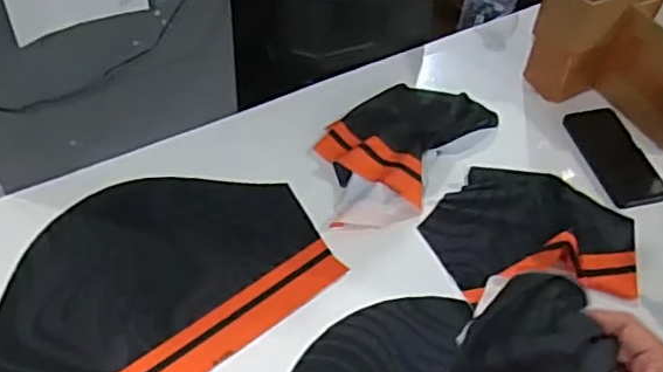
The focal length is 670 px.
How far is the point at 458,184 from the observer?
875 mm

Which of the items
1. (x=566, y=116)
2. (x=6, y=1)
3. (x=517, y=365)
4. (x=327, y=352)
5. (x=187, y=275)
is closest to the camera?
(x=517, y=365)

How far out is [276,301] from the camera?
0.767 meters

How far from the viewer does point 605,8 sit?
35.50 inches

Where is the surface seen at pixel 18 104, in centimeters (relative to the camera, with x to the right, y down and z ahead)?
(-34.9, -9.0, 74.2)

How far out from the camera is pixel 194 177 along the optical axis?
89.8 centimetres

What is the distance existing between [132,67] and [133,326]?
0.302 meters

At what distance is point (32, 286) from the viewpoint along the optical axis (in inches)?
29.02

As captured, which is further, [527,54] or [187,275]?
[527,54]

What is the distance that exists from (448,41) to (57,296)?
0.684 metres

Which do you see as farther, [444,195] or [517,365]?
[444,195]

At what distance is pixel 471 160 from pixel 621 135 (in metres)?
0.232

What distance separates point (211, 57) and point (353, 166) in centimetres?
22.6

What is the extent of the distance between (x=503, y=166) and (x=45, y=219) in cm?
58.9

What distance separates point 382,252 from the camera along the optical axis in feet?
2.649

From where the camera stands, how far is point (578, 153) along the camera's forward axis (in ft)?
3.048

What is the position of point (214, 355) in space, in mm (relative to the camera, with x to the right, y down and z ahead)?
(-126, 182, 718)

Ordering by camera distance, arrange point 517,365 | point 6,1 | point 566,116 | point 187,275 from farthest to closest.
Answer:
1. point 566,116
2. point 187,275
3. point 6,1
4. point 517,365

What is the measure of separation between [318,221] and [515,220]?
246mm

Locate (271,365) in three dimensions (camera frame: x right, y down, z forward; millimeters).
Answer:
(-63, 191, 709)

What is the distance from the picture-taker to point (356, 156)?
87.1 cm

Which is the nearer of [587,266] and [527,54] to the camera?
[587,266]

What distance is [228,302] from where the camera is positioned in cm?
77.2
